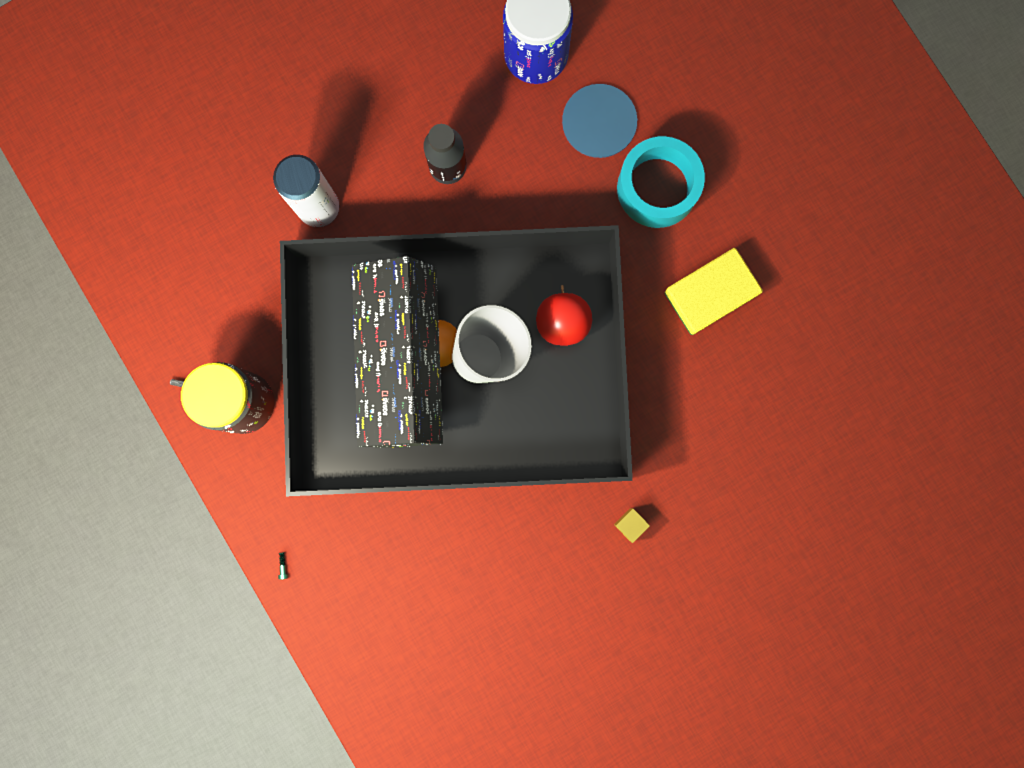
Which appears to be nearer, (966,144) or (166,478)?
(966,144)

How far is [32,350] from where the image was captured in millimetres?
2135

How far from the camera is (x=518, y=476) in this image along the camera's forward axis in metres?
1.247

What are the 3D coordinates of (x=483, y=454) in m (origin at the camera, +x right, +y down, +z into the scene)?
(-0.035, 0.086, 1.249)

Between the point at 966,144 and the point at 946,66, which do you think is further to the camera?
the point at 946,66

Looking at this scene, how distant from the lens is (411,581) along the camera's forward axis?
4.065ft

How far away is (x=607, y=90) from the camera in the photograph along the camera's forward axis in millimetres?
1288

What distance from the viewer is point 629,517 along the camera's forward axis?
47.87 inches

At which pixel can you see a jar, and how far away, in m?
(537, 38), 1.167 m

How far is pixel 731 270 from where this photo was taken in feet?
4.080

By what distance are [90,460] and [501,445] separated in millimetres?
1223

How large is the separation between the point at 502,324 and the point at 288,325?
0.254 m

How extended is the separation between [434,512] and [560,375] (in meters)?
0.228

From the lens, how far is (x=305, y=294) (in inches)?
49.93

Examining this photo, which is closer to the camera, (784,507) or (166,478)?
(784,507)

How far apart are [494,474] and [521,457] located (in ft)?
0.128

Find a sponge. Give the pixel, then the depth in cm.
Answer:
(713, 291), 124.1 cm

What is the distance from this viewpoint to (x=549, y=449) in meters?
1.249

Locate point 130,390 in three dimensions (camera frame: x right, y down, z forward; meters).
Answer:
(-0.796, 0.014, 2.126)
